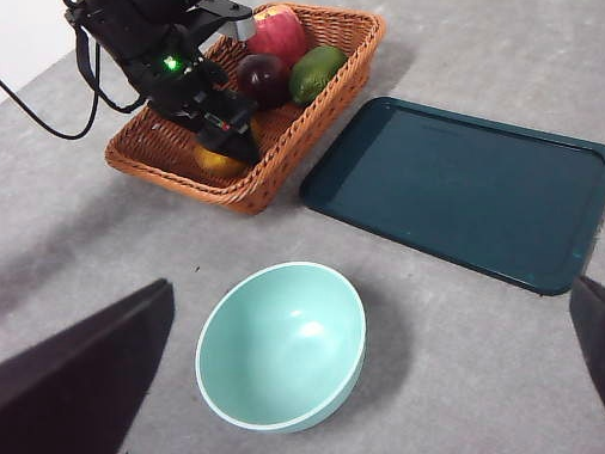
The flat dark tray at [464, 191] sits 37.3 centimeters from the gripper's fingertips.
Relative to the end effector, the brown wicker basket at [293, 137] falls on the left.
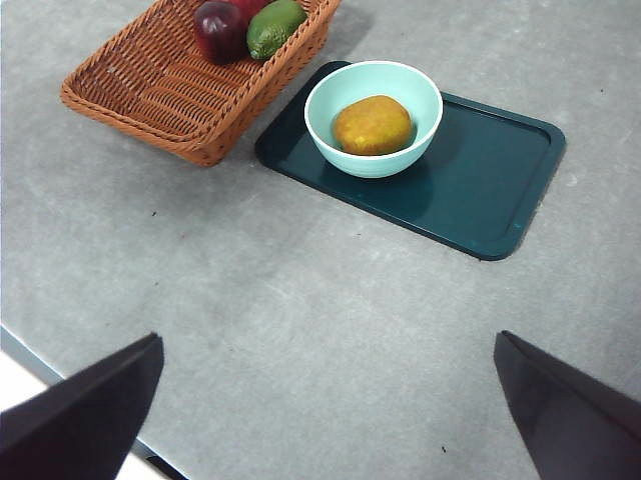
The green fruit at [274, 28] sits 43.3 centimeters from the gripper's fingertips.
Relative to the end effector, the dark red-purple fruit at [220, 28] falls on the left.
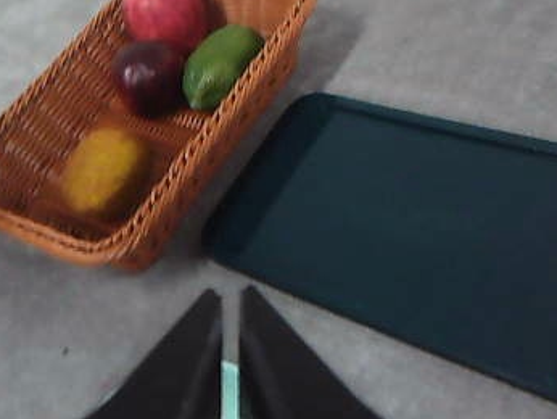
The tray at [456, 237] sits 34.9 centimeters from the gripper's fingertips.
